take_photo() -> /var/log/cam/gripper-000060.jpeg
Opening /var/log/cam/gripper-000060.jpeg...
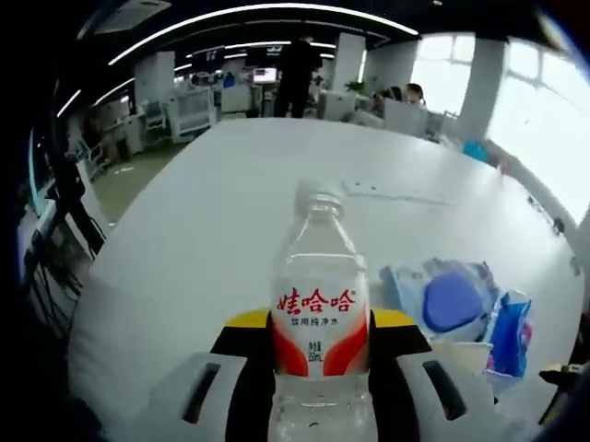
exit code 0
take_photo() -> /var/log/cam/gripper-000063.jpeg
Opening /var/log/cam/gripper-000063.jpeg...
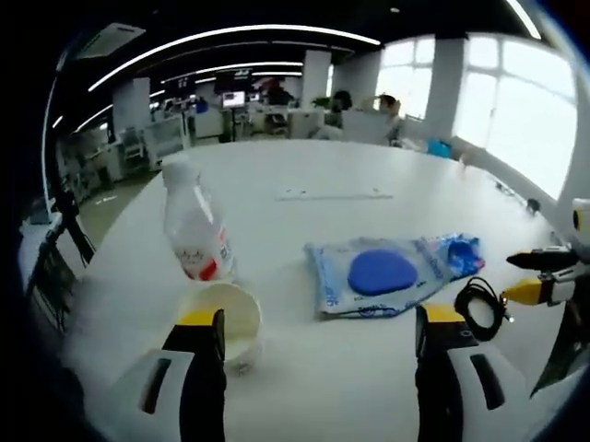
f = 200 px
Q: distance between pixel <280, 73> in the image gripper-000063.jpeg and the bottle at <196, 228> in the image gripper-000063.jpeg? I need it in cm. Approximately 580.9 cm.
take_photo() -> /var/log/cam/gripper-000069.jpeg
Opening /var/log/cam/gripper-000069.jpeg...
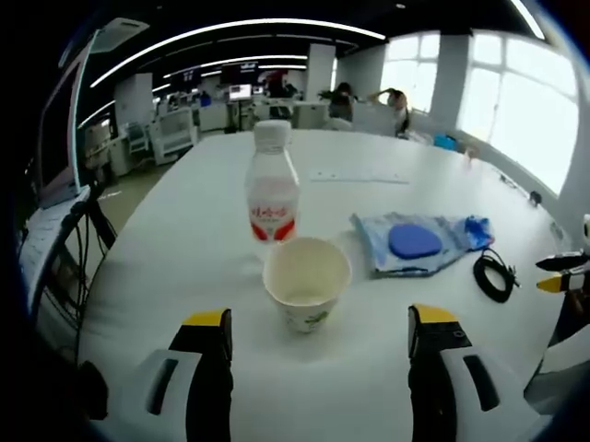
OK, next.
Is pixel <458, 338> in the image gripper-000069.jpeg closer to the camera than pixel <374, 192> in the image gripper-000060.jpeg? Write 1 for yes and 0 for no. 1
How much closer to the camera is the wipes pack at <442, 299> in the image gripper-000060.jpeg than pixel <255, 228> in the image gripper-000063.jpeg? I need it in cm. 14.5 cm.
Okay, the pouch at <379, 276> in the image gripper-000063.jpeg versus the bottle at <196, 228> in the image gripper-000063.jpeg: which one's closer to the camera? The bottle.
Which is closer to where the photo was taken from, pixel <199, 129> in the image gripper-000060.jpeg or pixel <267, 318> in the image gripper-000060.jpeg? Pixel <267, 318> in the image gripper-000060.jpeg.
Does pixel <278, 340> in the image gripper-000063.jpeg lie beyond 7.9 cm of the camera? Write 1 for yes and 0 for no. 1
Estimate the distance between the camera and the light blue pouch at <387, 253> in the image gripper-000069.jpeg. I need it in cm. Approximately 27.0 cm.
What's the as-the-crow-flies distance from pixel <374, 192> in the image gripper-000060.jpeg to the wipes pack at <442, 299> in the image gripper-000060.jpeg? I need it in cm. Approximately 23.8 cm.
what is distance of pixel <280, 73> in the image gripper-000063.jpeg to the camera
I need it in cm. Approximately 405.6 cm.
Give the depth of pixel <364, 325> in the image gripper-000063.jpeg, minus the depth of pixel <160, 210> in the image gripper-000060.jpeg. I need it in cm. -6.3 cm.
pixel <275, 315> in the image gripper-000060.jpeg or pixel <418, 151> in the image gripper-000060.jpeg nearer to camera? Pixel <275, 315> in the image gripper-000060.jpeg.
